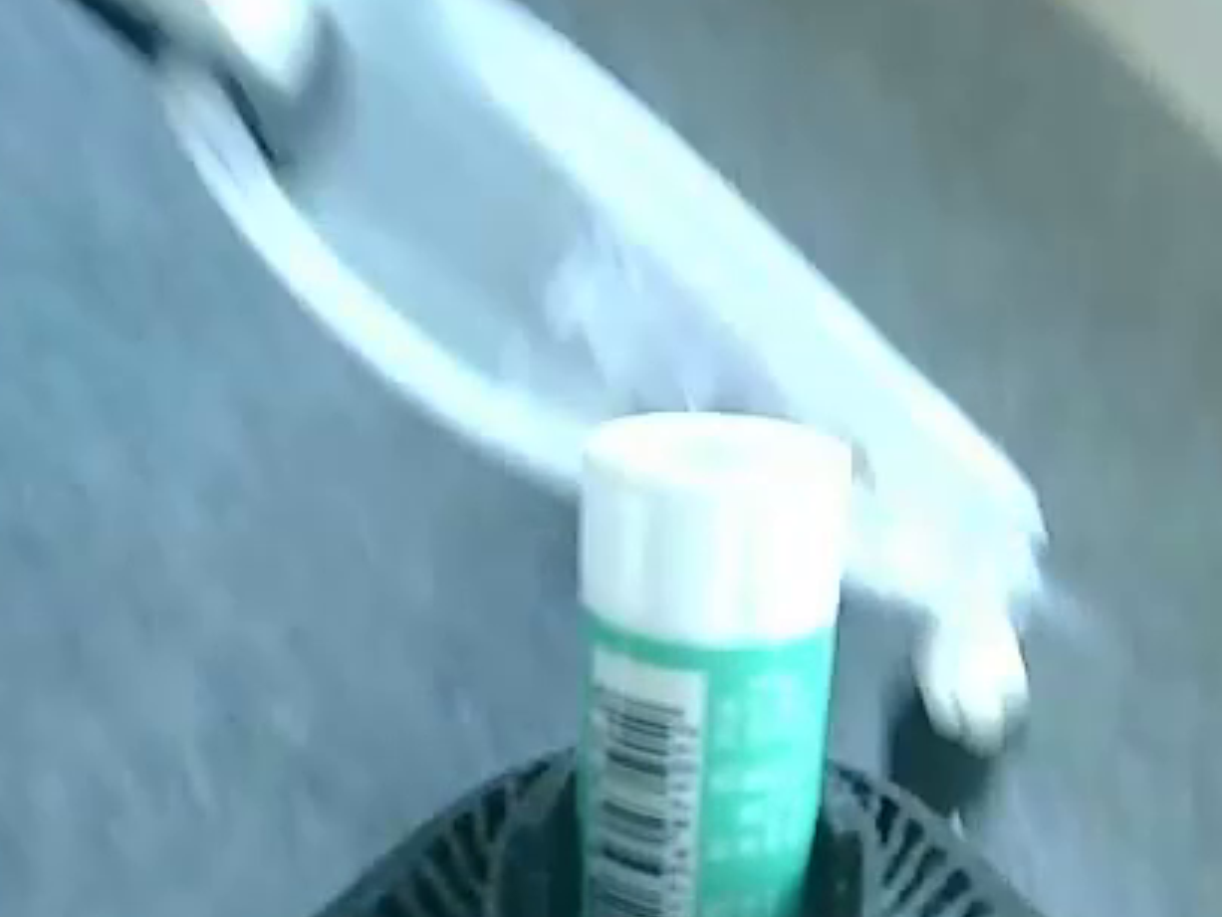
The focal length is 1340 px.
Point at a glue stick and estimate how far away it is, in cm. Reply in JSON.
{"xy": [709, 515], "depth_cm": 10.1}
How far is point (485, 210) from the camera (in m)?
0.169
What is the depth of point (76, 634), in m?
0.286
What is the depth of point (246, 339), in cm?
34.5
